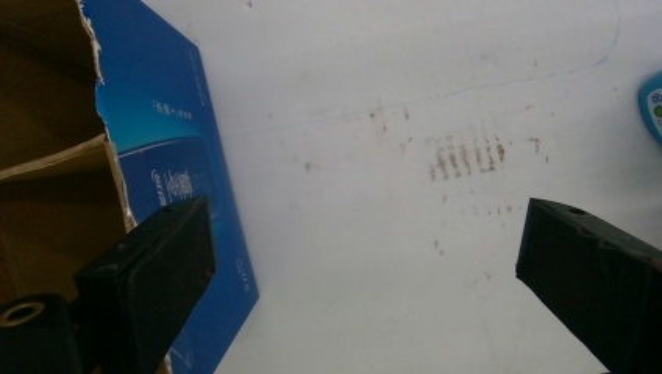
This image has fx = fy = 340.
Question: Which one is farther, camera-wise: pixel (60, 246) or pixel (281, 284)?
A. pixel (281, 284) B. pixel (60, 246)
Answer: A

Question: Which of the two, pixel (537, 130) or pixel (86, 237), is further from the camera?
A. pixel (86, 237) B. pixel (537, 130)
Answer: B

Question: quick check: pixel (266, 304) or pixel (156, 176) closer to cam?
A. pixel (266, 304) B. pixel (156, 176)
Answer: B

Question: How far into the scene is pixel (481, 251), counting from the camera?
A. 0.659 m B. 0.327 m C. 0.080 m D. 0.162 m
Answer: B

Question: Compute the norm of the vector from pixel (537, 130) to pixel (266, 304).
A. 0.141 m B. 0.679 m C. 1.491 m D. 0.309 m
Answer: D

